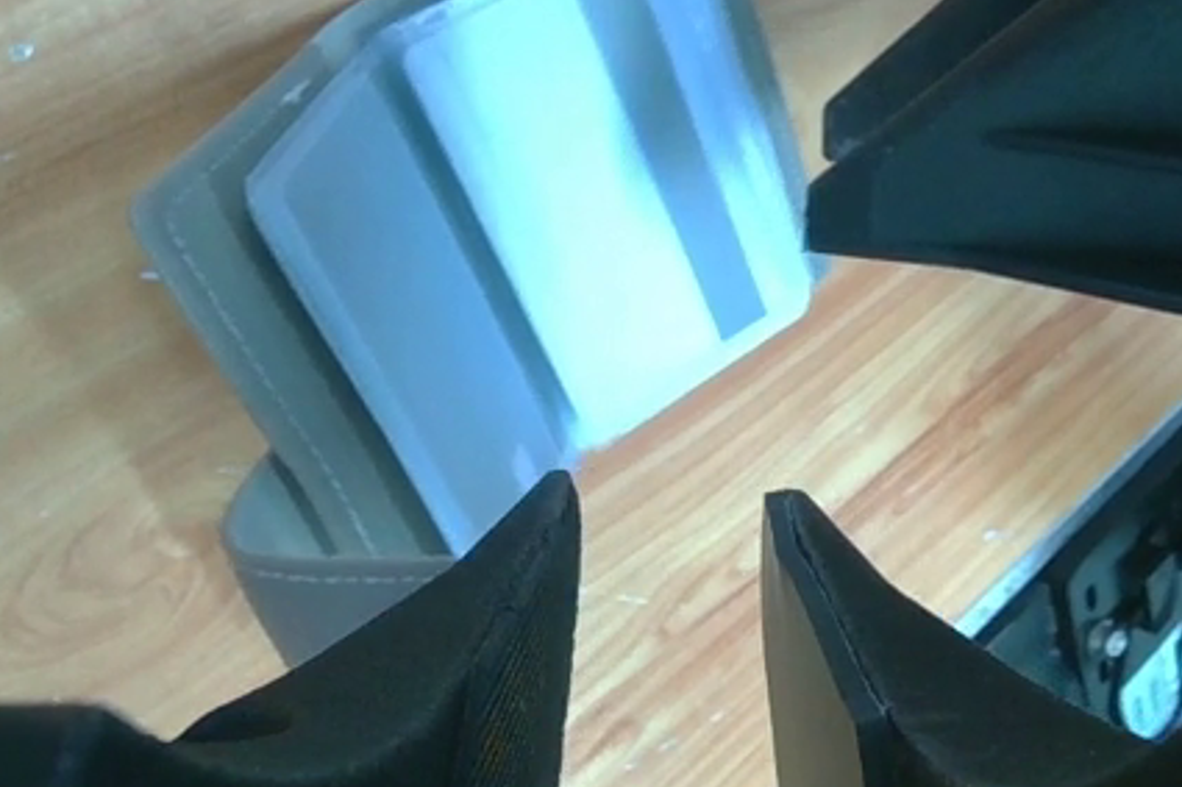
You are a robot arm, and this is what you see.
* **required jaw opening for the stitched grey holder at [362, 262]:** 10 cm
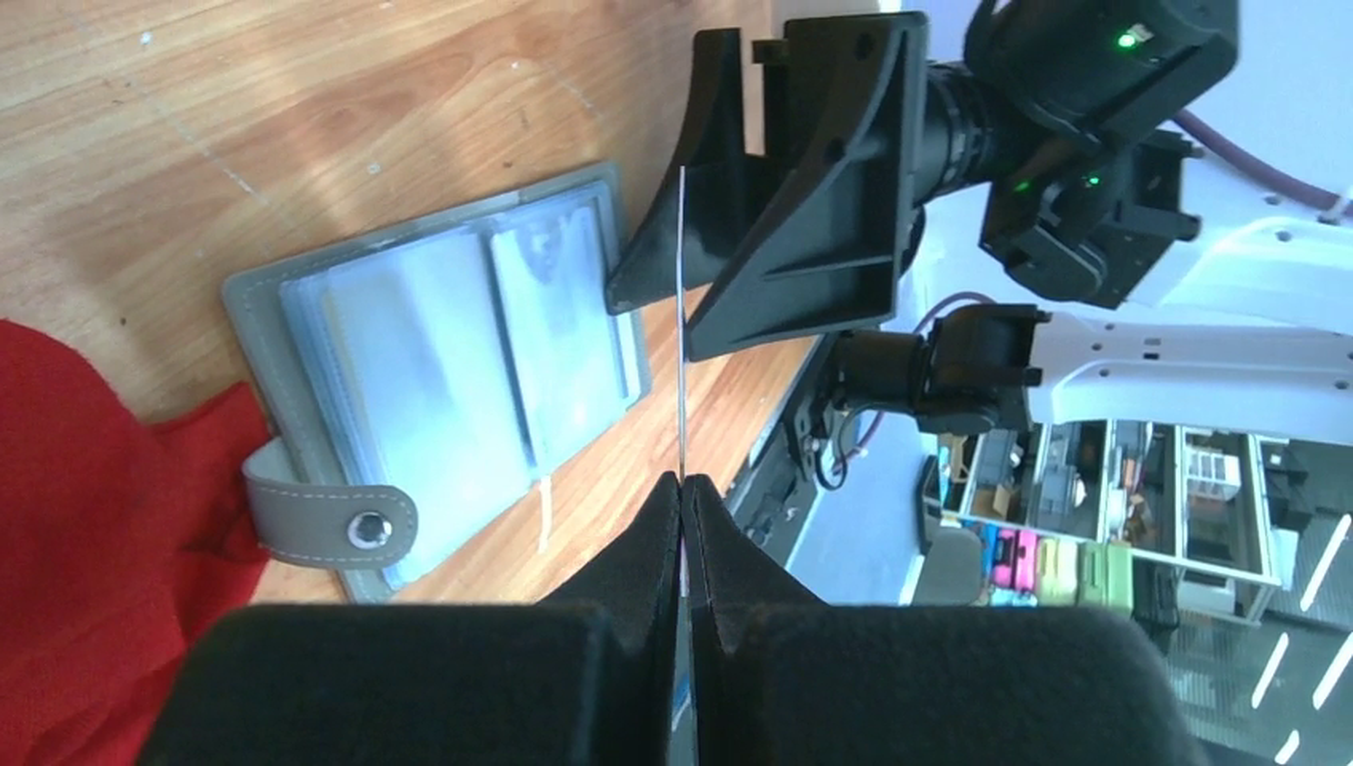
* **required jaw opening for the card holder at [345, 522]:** 10 cm
